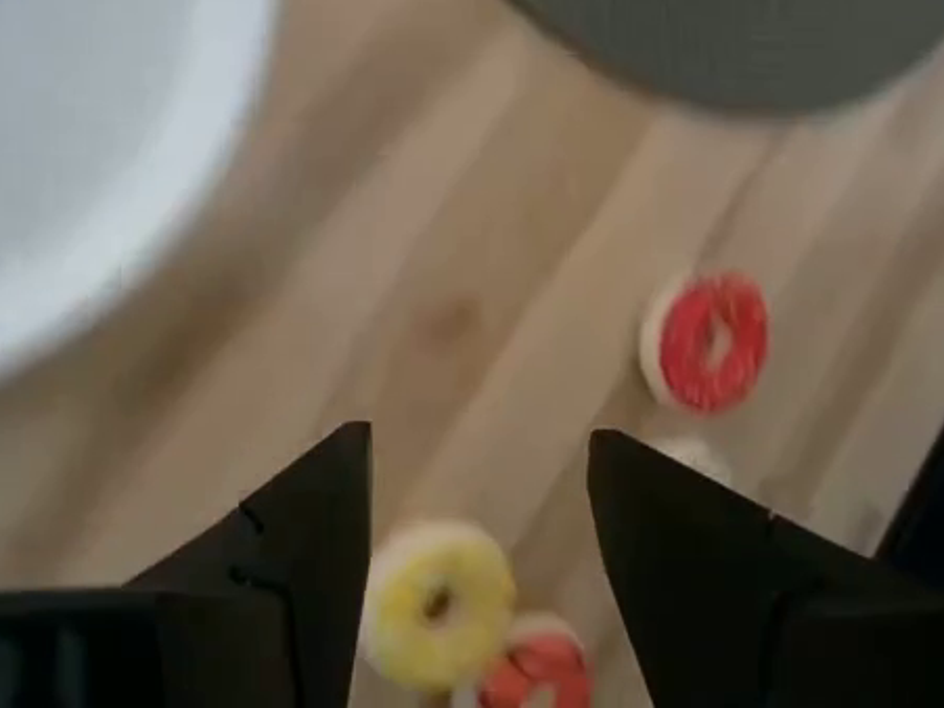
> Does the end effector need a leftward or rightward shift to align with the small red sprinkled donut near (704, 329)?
Right.
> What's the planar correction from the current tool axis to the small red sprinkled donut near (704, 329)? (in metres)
Right by 0.100 m, down by 0.035 m.
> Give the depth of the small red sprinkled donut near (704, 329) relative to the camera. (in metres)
Roughly 0.272 m.
